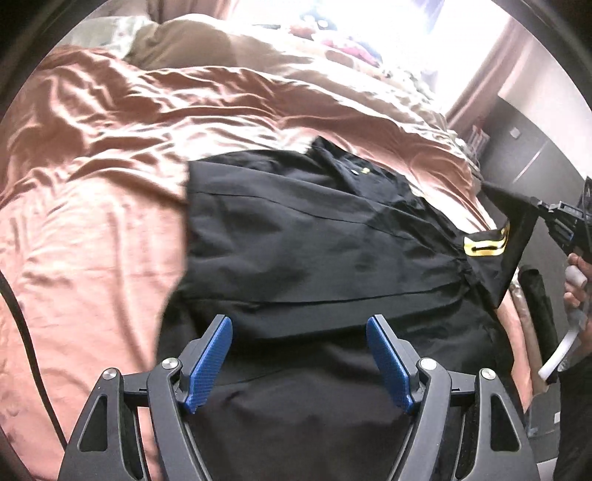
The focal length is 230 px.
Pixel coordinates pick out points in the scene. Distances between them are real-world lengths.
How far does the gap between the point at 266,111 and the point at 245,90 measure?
0.305ft

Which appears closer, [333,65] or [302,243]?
[302,243]

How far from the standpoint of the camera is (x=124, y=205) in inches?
8.96

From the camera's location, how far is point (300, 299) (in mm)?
223

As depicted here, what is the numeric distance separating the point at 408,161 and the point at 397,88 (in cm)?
109.2

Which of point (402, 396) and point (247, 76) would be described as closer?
point (402, 396)

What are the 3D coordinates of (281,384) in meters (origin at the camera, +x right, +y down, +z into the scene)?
(-0.013, 0.110, 0.169)

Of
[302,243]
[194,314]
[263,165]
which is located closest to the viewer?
[194,314]

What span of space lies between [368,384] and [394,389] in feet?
0.451

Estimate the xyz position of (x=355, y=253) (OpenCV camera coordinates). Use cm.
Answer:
(7.6, -0.3, 28.5)

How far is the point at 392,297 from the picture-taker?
266 millimetres

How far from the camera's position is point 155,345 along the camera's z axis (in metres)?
0.161

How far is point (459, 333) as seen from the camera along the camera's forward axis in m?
0.269

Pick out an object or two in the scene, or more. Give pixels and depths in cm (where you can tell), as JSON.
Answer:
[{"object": "black cable", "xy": [26, 333]}, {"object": "rust-coloured bed sheet", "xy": [93, 222]}, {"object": "large black shirt", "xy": [315, 252], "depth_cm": 26.2}]

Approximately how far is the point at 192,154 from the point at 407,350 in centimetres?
38.7

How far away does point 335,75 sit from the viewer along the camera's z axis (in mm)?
650

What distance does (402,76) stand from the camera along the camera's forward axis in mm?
1141

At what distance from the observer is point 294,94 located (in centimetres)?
48.4
